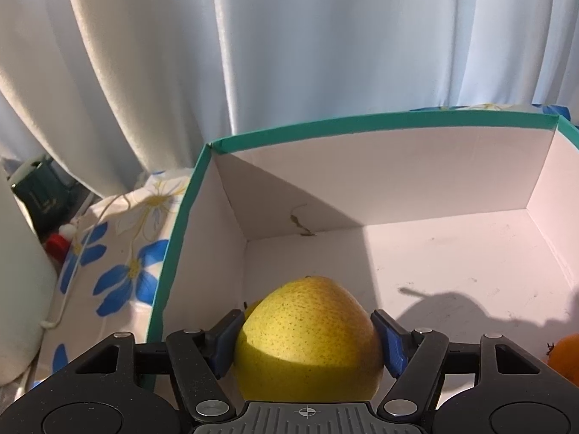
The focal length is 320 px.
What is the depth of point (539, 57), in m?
0.343
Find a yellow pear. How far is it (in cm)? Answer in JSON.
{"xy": [305, 341], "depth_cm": 10.1}
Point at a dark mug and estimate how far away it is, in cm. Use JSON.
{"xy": [39, 191], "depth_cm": 32.5}
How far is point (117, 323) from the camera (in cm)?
24.6
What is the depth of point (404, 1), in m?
0.298
